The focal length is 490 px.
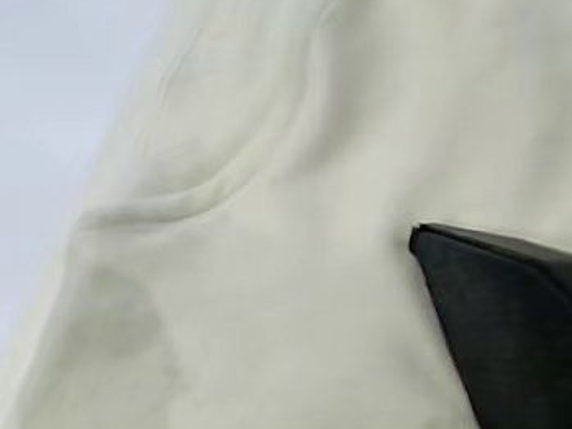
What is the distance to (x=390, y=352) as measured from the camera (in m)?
0.089

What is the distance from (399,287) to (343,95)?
0.141ft

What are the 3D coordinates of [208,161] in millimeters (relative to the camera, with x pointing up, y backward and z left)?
(14, -129, 20)

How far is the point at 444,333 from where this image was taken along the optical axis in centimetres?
9.0

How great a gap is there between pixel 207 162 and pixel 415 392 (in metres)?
0.075

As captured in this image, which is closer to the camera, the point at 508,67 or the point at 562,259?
the point at 562,259

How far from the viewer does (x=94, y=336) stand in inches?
4.34

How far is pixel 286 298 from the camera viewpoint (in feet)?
0.329

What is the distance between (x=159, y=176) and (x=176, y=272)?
3.4cm

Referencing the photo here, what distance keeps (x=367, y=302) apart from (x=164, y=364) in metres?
0.043

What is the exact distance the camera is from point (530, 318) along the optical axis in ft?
0.231

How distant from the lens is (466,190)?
0.103 meters

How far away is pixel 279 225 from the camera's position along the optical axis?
10.7 centimetres

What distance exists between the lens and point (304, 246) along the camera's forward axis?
0.103 metres

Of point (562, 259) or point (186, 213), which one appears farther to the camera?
point (186, 213)

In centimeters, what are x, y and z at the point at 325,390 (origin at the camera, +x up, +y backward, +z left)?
(-3.1, -8.7, -0.7)

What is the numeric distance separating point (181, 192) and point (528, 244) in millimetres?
75

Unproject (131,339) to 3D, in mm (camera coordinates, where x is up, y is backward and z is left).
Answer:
(-28, -105, 34)

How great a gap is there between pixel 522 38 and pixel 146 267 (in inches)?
3.81

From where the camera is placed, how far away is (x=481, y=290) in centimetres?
8.1
